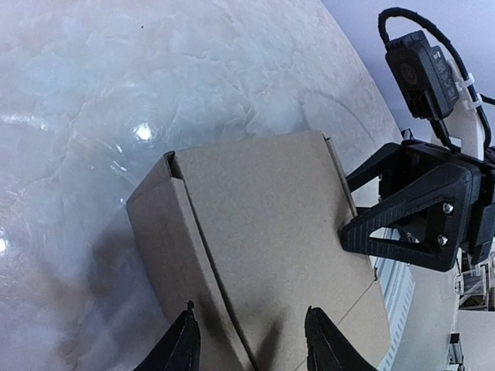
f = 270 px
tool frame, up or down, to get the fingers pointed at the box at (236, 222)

Up

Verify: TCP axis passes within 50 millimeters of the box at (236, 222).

Yes

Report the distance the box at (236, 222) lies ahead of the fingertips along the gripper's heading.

2.5 centimeters

